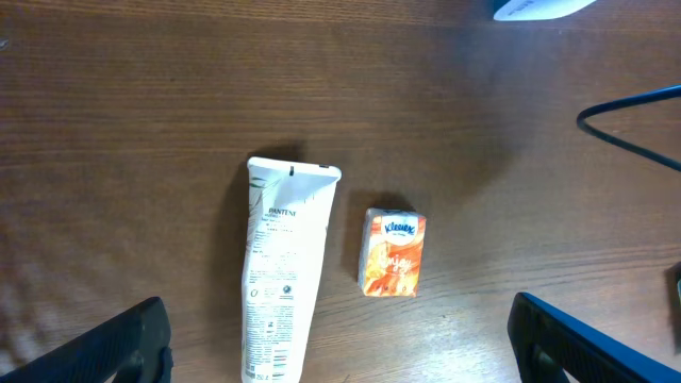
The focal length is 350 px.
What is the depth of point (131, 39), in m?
0.25
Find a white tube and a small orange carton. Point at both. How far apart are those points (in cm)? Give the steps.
White tube: at (292, 190), depth ≈ 26.8 cm
Small orange carton: at (394, 227), depth ≈ 29.9 cm
Offset across the image ≈ 8.9 cm
Depth offset = 29.9 − 26.8 = 3.1 cm
Straight-line distance = √(offset across the image² + depth offset²) = √(8.9² + 3.1²) = 9.4 cm
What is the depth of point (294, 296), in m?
0.28
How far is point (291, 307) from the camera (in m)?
0.28
